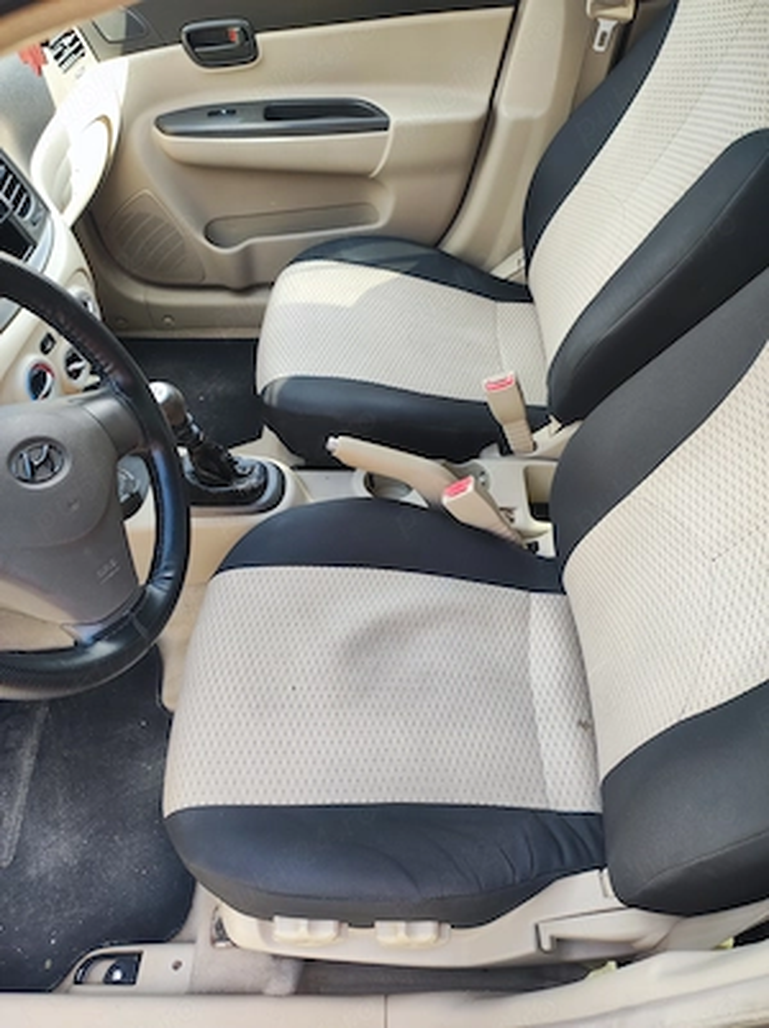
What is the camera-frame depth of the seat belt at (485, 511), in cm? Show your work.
Edge pixels: (466, 476), (521, 544)
Physical size across the view: about 12.2 cm
Apparent size = sqrt((521 - 466)^2 + (544 - 476)^2) = 87 px
Focal length: about 740 px
Distance from the camera = focal length * physical size / apparent size = 740 * 12.2 / 87 = 103.8 cm
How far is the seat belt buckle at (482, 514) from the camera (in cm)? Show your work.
Edge pixels: (457, 480), (521, 544)
Physical size across the view: about 12.6 cm
Apparent size = sqrt((521 - 457)^2 + (544 - 480)^2) = 91 px
Distance from the camera = focal length * physical size / apparent size = 740 * 12.6 / 91 = 102.5 cm
